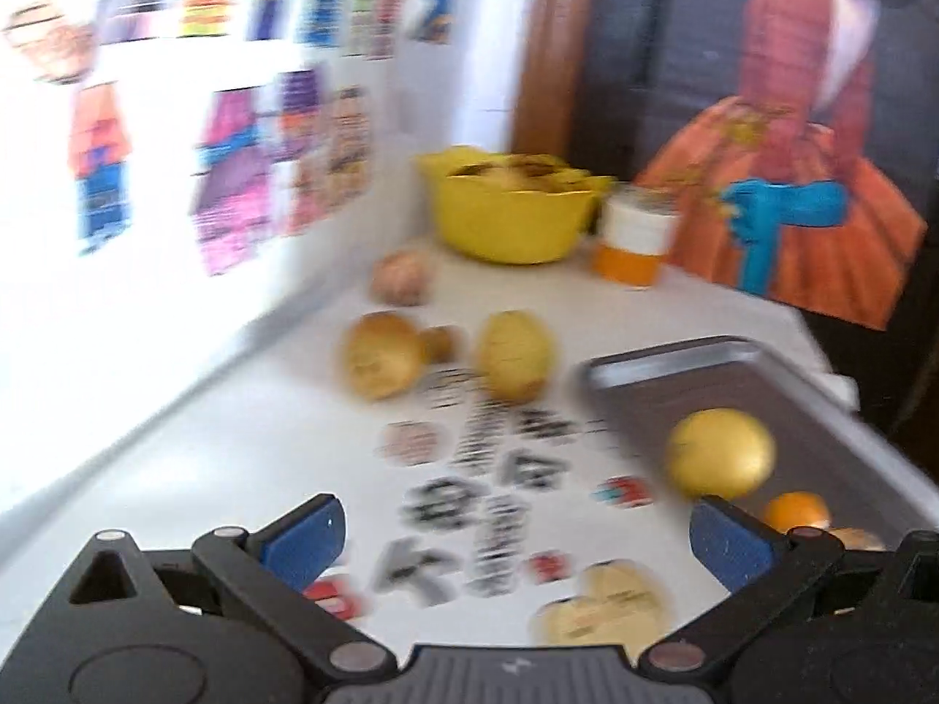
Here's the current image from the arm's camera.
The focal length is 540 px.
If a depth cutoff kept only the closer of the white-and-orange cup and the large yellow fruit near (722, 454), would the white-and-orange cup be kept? No
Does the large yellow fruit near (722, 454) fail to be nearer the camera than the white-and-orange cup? No
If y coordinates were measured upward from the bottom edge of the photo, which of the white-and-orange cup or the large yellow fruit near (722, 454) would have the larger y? The white-and-orange cup
